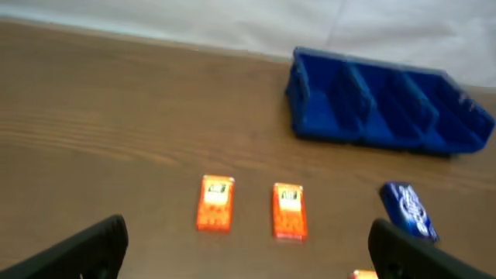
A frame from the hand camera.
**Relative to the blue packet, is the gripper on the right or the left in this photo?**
Left

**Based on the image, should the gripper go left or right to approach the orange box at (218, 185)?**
Left

